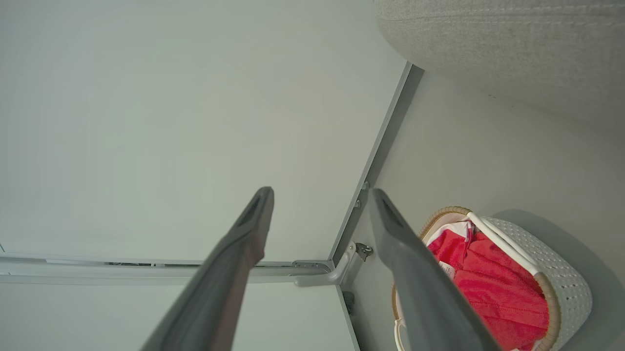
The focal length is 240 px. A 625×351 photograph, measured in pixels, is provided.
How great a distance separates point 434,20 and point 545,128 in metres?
0.329

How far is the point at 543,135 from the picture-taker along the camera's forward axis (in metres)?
0.396

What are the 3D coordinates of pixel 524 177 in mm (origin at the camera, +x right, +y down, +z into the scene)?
(382, 5, 421)

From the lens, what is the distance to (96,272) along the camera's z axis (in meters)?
0.721

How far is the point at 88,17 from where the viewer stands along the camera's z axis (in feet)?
1.580

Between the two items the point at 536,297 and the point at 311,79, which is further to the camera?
the point at 311,79

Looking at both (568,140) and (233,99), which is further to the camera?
(233,99)

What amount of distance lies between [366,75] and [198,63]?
0.434m

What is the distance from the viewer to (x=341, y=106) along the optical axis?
0.696 metres

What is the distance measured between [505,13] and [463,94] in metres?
0.465

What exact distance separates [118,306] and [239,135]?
0.600m

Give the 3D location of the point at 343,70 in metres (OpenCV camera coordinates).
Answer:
(0.084, -0.282, 0.645)

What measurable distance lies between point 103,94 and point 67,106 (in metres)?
0.093

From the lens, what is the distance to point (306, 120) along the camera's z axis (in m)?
0.700

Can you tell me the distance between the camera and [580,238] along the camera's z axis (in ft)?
1.100

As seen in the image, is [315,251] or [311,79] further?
[315,251]

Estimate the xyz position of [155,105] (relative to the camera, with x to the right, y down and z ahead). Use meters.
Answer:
(-0.395, -0.177, 0.598)

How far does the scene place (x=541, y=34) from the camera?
147 mm

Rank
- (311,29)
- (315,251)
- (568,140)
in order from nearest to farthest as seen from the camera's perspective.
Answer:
(568,140) < (311,29) < (315,251)

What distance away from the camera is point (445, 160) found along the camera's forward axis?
59.6 cm

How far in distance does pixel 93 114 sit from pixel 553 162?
3.177ft

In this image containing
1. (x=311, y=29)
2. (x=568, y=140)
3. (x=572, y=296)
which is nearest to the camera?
(x=572, y=296)

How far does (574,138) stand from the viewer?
354mm
